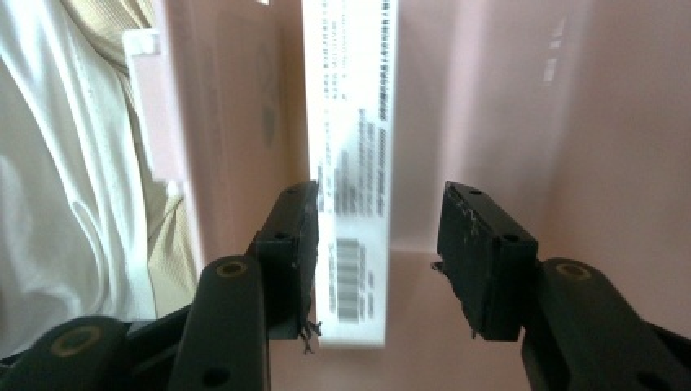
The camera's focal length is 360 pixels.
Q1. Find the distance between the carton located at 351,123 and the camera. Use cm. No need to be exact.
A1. 11 centimetres

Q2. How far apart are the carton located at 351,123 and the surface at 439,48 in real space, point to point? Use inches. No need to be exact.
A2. 4 inches

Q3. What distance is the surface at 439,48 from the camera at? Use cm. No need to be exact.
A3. 19 centimetres

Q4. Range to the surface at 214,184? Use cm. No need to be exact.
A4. 11 centimetres

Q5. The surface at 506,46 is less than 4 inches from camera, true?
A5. nope

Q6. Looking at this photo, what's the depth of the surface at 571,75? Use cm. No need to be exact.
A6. 18 centimetres

